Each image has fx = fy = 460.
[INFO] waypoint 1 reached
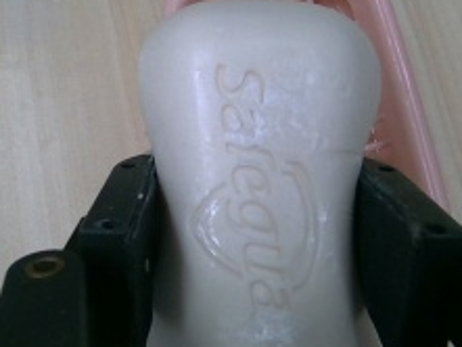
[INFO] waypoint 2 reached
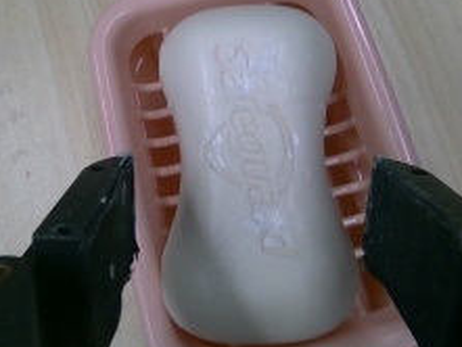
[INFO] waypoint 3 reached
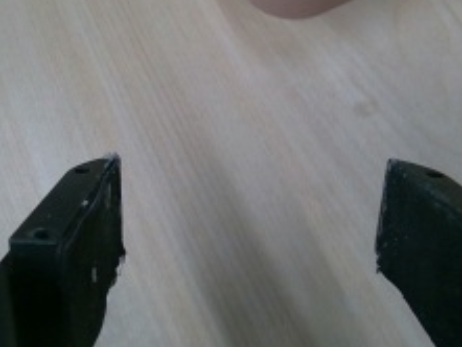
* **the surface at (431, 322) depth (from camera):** 8.2 centimetres
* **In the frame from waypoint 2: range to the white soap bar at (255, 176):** 11.4 centimetres
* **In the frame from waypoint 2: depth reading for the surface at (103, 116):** 13.4 centimetres
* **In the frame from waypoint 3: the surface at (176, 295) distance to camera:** 14.0 centimetres
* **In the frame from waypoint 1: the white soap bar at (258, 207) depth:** 7.1 centimetres
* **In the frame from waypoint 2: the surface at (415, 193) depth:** 8.4 centimetres
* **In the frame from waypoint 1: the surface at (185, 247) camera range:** 7.3 centimetres
